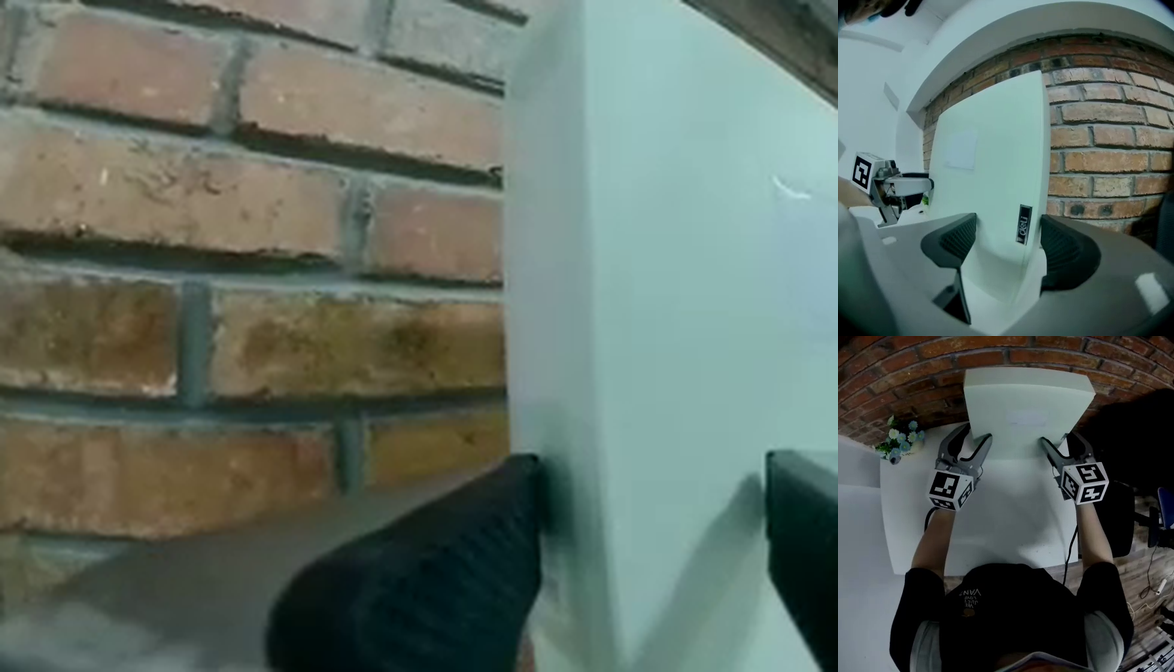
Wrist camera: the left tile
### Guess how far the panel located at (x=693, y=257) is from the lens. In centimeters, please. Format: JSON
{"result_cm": 8.8}

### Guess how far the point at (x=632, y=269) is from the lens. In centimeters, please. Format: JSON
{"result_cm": 8.8}

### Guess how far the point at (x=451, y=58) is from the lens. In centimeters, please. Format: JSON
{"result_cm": 24.1}

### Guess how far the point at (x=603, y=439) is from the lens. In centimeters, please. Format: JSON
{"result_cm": 8.4}

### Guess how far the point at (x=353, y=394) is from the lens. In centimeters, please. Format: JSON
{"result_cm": 23.3}

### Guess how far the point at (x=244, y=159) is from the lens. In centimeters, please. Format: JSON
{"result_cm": 21.8}

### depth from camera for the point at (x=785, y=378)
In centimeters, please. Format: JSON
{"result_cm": 8.9}

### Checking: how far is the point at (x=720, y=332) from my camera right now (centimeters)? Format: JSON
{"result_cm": 8.7}

